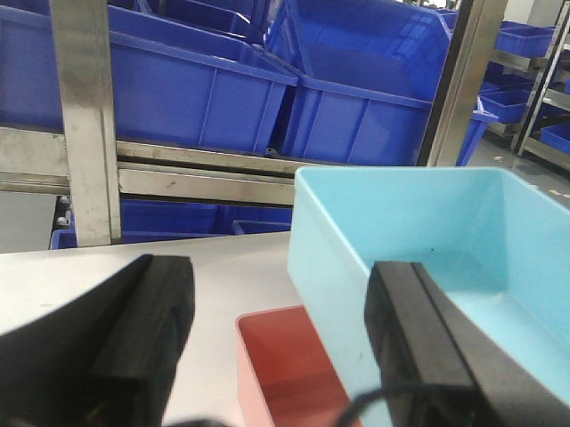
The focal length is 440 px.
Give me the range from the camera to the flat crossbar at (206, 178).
Approximately 69.5 centimetres.
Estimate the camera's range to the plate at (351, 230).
I don't see any plate in this image.
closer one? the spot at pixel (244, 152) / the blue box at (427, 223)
Going with the blue box at (427, 223).
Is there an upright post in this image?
Yes.
